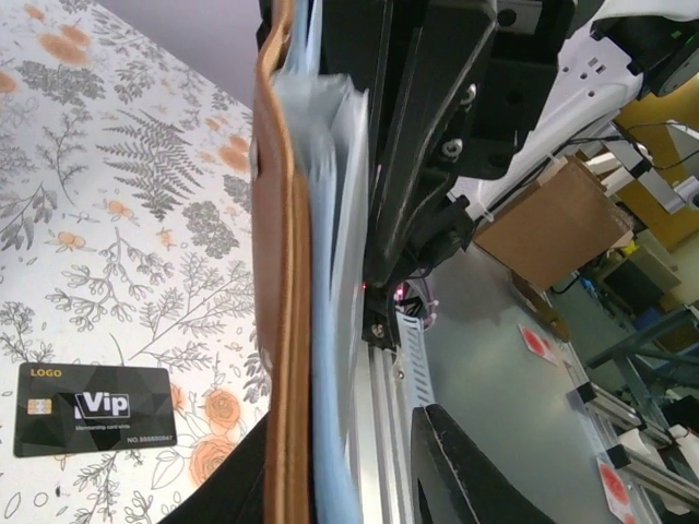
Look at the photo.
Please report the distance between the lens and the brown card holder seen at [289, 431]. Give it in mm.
61
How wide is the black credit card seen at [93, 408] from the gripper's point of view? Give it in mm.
51
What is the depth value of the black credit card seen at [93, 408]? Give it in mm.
271
